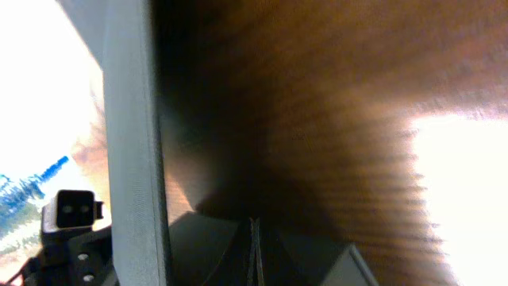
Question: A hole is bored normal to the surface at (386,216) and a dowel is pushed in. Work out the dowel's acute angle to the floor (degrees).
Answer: Roughly 90 deg

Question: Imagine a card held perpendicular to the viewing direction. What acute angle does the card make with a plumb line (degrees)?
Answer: Roughly 37 deg

